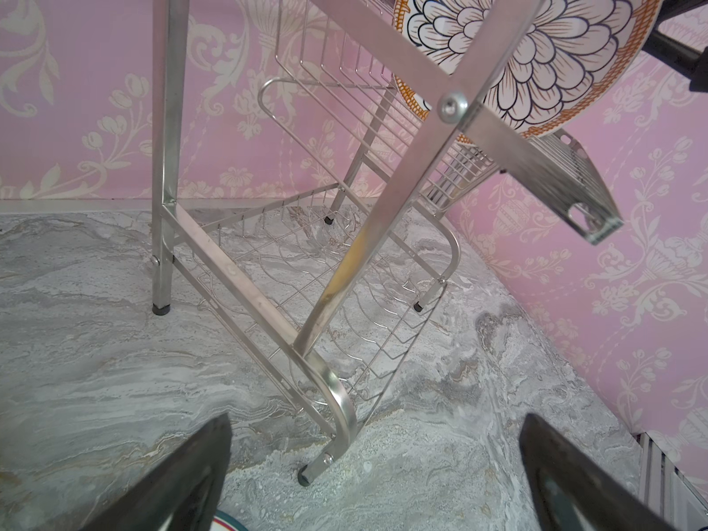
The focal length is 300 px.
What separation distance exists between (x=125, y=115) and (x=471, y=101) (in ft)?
1.373

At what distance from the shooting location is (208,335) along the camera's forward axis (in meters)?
0.353

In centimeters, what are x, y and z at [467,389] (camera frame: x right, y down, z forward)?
(18.3, 18.7, 47.1)

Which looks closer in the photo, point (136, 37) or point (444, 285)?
point (136, 37)

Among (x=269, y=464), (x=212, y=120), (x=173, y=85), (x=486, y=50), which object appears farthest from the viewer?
(x=212, y=120)

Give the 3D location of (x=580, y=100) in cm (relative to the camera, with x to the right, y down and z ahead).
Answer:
(17.8, -12.1, 21.9)

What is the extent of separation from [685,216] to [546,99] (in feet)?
1.847

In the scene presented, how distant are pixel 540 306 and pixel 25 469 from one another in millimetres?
885

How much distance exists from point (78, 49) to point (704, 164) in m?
0.933

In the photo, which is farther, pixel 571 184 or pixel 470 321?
pixel 470 321

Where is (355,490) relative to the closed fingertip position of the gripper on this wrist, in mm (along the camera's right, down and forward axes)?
(-3, 171, 223)

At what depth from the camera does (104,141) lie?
14.70 inches

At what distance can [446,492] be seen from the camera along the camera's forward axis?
1.163 feet

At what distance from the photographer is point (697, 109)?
19.49 inches

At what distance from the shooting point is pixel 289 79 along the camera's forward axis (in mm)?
417

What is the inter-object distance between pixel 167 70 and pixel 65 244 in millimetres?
276

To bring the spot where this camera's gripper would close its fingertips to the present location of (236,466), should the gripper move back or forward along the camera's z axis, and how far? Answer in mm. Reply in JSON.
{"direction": "forward", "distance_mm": 194}

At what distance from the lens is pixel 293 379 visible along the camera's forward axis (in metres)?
0.358

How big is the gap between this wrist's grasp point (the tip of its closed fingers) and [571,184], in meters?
0.106

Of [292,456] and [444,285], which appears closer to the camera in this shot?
[292,456]

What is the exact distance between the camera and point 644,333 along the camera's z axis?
1.961 ft

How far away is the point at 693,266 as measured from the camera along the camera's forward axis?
52.9cm

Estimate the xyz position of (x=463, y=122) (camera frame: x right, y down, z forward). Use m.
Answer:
(0.040, -0.049, 0.105)

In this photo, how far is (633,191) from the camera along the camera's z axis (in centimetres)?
57.8

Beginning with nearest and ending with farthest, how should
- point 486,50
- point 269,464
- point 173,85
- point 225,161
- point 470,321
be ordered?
point 486,50 → point 173,85 → point 269,464 → point 225,161 → point 470,321

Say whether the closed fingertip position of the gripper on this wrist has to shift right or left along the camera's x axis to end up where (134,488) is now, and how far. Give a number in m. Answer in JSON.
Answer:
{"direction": "left", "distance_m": 0.053}

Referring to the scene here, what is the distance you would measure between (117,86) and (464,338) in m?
0.596
